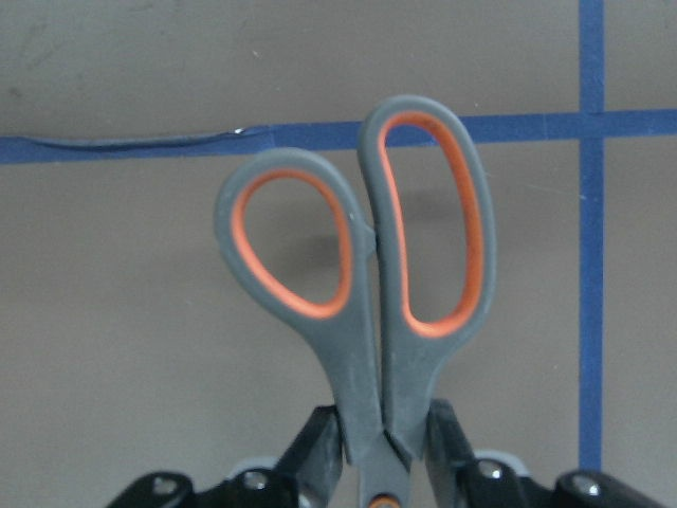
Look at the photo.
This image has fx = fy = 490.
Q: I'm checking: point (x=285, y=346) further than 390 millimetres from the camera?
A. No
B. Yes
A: A
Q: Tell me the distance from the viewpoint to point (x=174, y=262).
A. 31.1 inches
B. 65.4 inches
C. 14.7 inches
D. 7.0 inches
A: D
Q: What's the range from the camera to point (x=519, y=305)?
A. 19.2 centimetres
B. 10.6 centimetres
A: A
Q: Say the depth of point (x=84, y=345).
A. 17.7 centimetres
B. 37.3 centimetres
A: A
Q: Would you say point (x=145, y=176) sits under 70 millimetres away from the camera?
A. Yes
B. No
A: B
